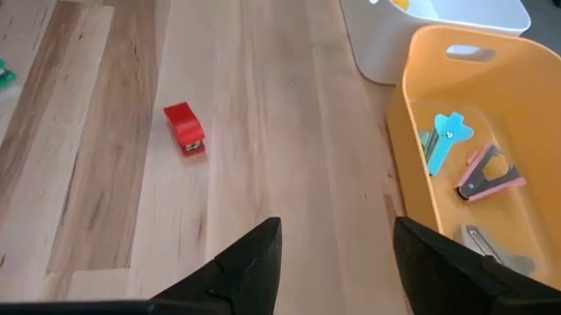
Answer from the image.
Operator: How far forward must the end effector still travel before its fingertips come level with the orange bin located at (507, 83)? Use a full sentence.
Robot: Only counting the approach direction, the orange bin located at (507, 83) is forward of the fingertip plane by 20.3 cm.
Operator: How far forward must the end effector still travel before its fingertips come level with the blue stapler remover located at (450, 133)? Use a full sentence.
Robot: Only counting the approach direction, the blue stapler remover located at (450, 133) is forward of the fingertip plane by 15.2 cm.
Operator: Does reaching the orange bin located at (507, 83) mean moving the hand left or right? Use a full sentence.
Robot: With respect to the fingers, the orange bin located at (507, 83) is located on the right.
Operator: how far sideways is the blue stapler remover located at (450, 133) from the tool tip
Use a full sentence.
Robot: The sideways correction needed to align the end effector with the blue stapler remover located at (450, 133) is 9.7 cm right.
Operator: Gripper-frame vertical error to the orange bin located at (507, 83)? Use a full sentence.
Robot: For the arm to point straight at the orange bin located at (507, 83), its up/down shift in the end effector's frame is 3.0 cm up.
